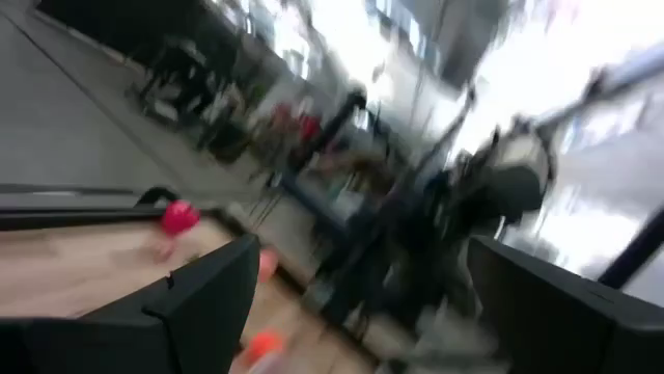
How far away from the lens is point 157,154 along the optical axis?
115.55 inches

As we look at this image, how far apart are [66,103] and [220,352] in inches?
132.45

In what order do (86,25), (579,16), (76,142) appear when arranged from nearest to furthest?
(76,142) < (579,16) < (86,25)

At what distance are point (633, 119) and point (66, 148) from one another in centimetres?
419.6

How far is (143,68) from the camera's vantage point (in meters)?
3.92

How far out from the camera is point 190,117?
161.77 inches

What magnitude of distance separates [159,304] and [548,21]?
346.8 centimetres

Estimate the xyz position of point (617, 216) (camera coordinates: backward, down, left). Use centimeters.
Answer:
(-273.3, 21.6, -233.0)

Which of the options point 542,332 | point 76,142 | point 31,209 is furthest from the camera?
point 76,142

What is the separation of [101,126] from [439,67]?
3.33m

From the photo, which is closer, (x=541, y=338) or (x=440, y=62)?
(x=541, y=338)

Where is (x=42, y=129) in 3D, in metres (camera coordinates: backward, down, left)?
(-2.138, -0.392, 1.885)

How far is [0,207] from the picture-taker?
1.281 feet

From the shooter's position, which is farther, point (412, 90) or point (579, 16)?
point (412, 90)

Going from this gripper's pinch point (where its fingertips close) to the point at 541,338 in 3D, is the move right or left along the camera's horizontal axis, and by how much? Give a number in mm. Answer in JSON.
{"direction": "right", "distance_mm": 36}

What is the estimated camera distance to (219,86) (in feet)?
13.44

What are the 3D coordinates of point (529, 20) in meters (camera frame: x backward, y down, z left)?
(-2.818, -1.441, -1.652)

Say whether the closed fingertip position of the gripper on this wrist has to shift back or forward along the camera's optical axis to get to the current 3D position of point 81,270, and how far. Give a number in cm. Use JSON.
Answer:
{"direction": "forward", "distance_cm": 31.6}

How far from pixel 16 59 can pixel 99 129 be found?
920 millimetres

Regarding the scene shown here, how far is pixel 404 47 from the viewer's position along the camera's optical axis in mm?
4010

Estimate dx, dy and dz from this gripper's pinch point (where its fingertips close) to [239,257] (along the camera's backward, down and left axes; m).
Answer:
(0.022, -0.002, 0.035)

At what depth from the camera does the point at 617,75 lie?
2.21 metres

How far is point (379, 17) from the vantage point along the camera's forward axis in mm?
4018

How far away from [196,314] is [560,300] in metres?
0.07

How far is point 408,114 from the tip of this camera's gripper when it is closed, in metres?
4.26

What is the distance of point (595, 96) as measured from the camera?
7.985ft

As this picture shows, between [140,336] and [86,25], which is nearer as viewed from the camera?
[140,336]
